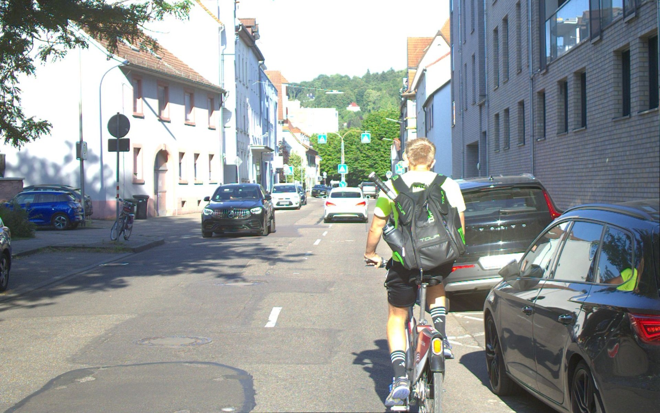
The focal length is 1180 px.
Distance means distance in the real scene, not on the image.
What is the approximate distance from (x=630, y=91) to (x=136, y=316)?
11392mm

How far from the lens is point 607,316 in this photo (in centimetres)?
603

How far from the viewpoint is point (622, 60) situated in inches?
855

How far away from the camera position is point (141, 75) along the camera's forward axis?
5201 centimetres

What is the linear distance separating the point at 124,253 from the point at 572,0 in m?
13.4

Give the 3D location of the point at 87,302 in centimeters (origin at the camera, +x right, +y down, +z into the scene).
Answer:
(-330, 136, 1620)

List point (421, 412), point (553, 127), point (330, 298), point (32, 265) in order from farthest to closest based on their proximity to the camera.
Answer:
point (553, 127)
point (32, 265)
point (330, 298)
point (421, 412)

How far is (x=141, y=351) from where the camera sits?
11016mm

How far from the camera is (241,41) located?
68.1 meters

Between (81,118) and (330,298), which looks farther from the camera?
(81,118)

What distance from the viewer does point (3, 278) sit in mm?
18230

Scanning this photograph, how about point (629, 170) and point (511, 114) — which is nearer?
point (629, 170)

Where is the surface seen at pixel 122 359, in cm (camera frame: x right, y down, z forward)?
(-183, 139, 1049)

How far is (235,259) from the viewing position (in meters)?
24.1

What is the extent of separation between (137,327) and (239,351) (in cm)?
218

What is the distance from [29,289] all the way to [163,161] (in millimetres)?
36679

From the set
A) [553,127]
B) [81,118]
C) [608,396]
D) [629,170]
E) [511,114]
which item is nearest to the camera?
[608,396]

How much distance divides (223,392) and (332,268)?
13.0 m

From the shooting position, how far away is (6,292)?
59.5 feet

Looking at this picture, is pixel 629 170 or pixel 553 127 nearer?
pixel 629 170

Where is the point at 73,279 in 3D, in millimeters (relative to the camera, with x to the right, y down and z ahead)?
(-4409, 1335, 20386)

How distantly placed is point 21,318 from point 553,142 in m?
18.4

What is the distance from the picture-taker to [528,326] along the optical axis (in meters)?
6.55
